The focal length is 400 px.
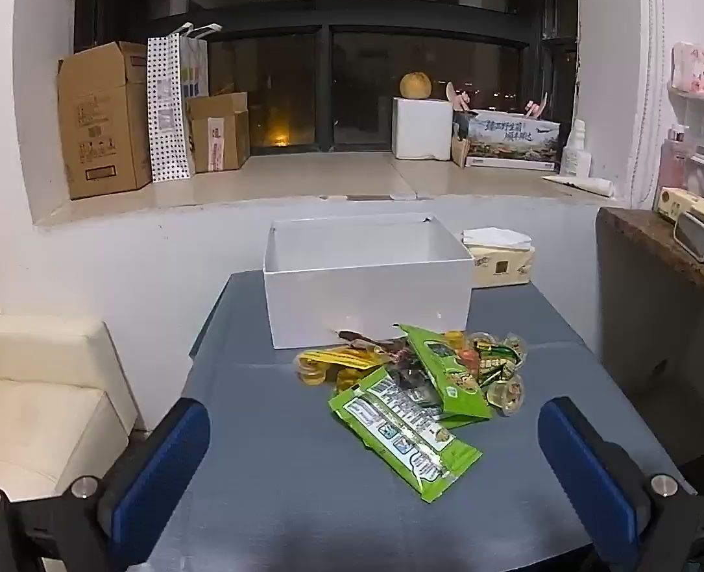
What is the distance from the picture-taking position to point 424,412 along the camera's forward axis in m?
0.40

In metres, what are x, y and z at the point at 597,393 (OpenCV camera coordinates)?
(0.325, 0.145, 0.446)

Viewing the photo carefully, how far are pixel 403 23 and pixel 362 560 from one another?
132.4cm

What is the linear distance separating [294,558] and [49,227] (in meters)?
0.89

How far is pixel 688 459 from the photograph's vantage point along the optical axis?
881mm

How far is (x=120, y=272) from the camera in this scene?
807 millimetres

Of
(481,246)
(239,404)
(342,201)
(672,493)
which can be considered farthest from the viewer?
(342,201)

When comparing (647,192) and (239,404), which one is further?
(647,192)

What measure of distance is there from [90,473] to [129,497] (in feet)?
2.95

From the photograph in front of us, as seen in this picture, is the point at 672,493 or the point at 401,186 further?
the point at 401,186

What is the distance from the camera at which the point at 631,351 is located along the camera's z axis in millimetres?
1069

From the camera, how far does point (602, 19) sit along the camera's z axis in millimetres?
737

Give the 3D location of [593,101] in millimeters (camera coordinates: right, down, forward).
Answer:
(661, -516, 871)

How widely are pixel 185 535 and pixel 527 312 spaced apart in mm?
591

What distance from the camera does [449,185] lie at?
0.87m

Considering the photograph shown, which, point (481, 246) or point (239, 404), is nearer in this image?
point (239, 404)

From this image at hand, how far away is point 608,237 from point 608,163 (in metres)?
0.20

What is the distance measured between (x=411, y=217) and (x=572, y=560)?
59.2cm

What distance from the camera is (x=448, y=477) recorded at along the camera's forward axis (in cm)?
34.6

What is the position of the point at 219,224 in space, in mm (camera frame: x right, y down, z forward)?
(-272, -126, 779)

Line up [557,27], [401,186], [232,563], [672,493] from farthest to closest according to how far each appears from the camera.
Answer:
1. [557,27]
2. [401,186]
3. [232,563]
4. [672,493]

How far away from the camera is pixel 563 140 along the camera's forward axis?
1041mm

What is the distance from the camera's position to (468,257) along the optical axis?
0.55 m
